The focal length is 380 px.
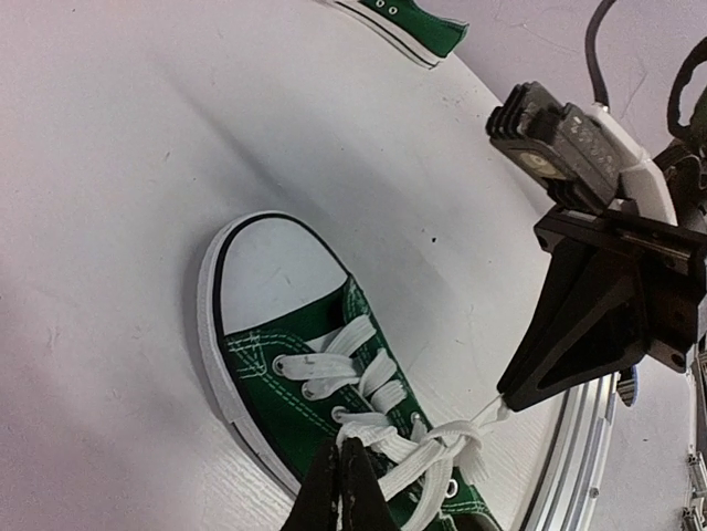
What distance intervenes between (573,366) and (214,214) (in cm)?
20.9

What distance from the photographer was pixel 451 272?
29.1 cm

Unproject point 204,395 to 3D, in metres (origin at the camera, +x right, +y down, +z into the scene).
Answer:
(-0.068, 0.067, 0.168)

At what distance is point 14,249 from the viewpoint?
0.466ft

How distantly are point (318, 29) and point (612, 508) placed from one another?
0.61m

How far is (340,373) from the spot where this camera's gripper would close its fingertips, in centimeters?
6.0

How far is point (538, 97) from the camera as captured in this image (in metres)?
0.11

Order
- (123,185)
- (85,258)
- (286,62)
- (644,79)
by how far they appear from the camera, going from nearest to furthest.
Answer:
(85,258)
(123,185)
(286,62)
(644,79)

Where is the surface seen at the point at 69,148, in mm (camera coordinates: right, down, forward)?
(-164, -65, 176)

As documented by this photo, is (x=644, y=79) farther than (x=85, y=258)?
Yes

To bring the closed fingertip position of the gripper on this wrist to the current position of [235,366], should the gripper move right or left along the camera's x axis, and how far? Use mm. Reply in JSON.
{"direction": "left", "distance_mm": 47}

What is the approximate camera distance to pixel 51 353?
136mm

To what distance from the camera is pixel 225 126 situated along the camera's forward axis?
9.43 inches

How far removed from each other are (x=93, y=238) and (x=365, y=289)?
6.55 inches

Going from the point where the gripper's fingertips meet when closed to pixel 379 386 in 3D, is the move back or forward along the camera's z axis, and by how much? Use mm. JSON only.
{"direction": "forward", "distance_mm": 64}

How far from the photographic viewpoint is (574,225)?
16.1 cm

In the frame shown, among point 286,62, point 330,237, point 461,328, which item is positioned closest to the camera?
point 330,237

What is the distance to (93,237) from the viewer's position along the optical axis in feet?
0.55

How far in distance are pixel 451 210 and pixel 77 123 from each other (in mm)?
300

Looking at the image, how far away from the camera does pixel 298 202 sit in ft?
0.80

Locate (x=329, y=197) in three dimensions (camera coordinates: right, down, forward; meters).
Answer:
(-0.010, -0.043, 0.260)

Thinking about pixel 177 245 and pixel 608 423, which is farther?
pixel 608 423

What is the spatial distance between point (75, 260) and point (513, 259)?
358mm

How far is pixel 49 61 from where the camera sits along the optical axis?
0.19 m

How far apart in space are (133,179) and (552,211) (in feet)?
0.78

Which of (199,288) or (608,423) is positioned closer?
(199,288)

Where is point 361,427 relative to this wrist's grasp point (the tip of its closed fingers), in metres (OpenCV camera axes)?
(0.007, 0.019, 0.053)
